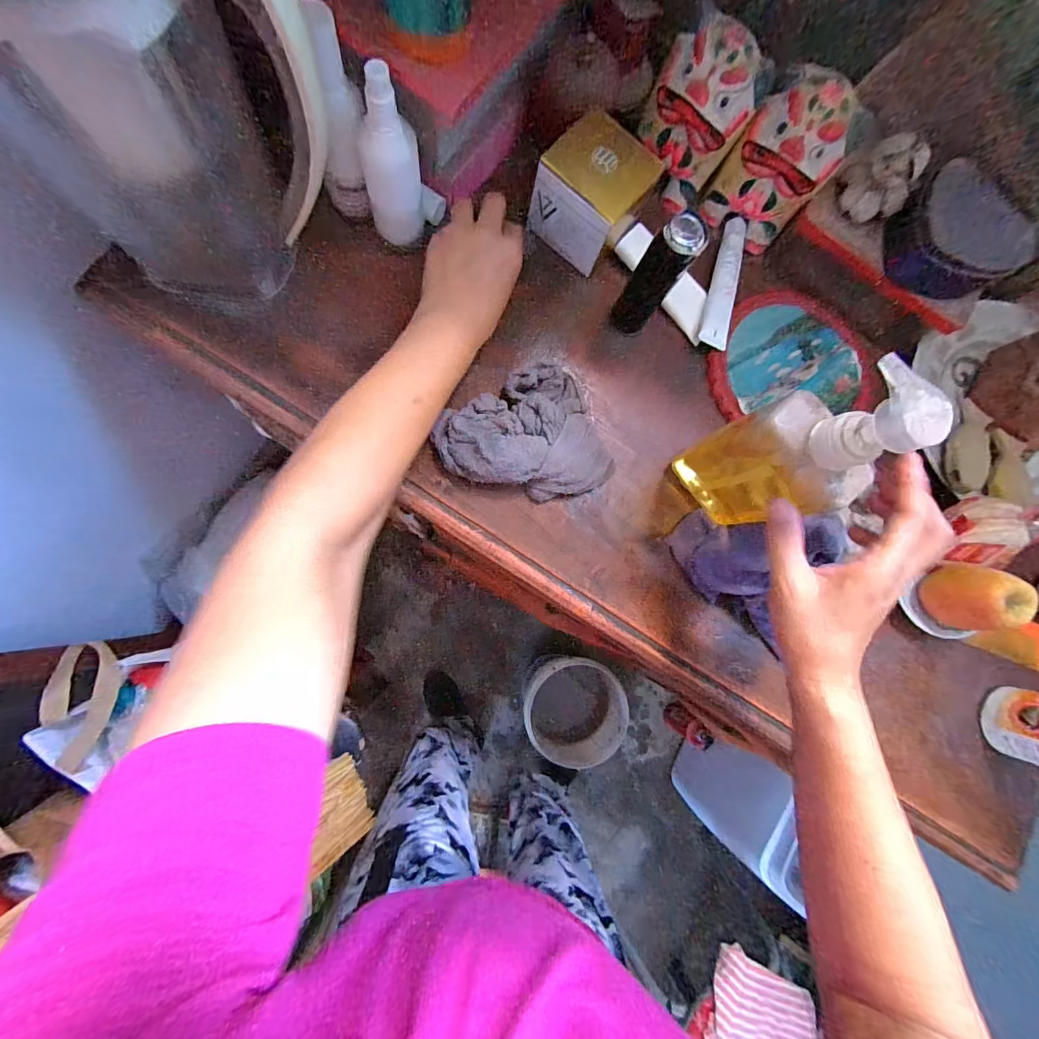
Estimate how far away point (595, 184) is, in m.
0.38
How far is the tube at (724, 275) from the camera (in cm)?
47.6
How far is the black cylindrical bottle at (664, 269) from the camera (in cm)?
40.8
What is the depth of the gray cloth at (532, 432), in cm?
42.0
